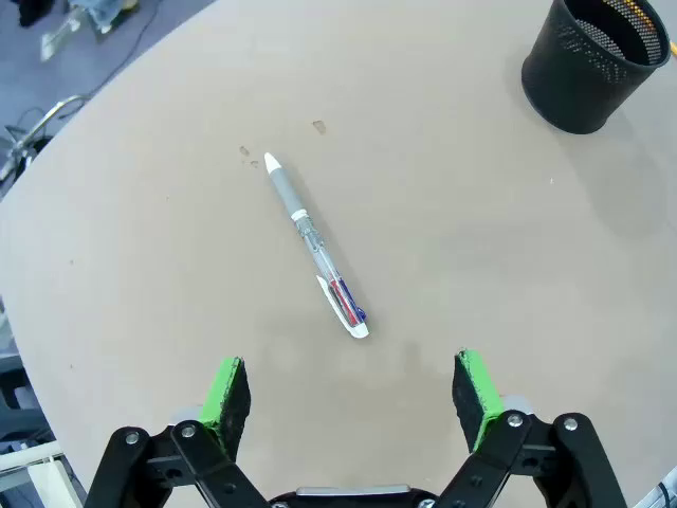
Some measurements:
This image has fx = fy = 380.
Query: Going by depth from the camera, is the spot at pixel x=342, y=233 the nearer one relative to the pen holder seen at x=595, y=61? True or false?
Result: False.
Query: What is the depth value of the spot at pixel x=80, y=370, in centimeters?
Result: ~27.5 centimeters.
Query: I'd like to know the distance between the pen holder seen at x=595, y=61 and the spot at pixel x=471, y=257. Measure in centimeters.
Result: ~14.9 centimeters.
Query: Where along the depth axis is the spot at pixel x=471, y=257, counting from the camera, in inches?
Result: ~9.5 inches.
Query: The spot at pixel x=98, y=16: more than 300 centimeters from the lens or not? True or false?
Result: False.
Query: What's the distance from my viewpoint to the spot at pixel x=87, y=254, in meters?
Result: ~0.285 meters.
